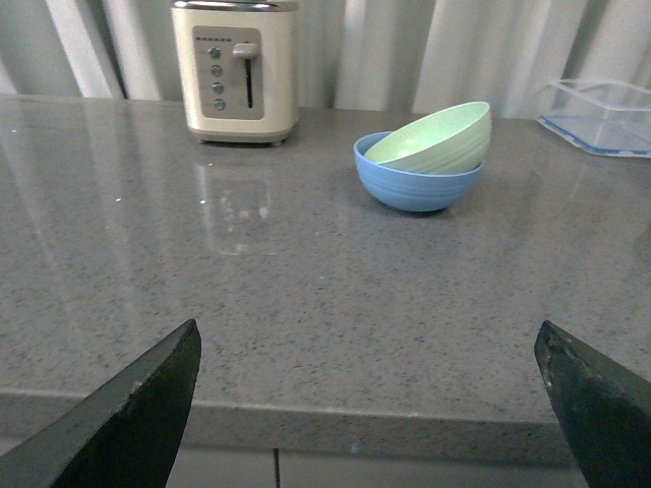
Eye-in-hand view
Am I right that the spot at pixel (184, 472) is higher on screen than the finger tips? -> No
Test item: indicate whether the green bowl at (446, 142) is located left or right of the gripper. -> Right
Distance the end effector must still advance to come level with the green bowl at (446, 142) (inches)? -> Approx. 11.7 inches
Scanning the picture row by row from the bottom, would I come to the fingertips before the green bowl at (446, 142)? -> Yes
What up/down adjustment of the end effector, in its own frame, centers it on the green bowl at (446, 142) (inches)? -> Down: 1.3 inches
